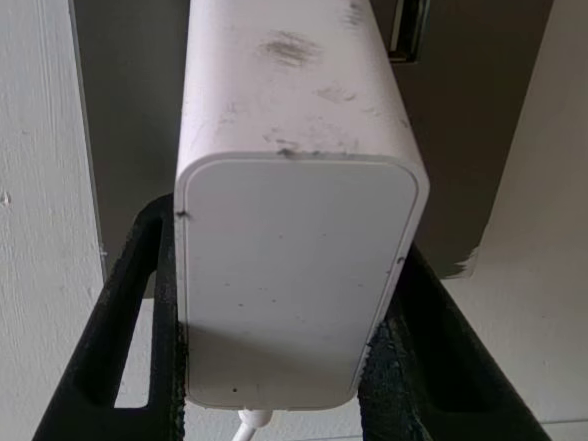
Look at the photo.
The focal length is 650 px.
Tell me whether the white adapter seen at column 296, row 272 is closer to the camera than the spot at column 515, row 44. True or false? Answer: true
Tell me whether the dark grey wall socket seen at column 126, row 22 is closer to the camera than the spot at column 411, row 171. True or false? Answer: false
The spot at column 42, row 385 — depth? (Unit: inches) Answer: Estimated at 7.0 inches.
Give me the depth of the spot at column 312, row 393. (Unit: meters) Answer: Roughly 0.114 meters.
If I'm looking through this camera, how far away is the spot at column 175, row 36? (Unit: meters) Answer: It's roughly 0.120 meters from the lens.
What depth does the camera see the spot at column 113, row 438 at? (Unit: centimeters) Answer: Depth: 7.3 centimeters.
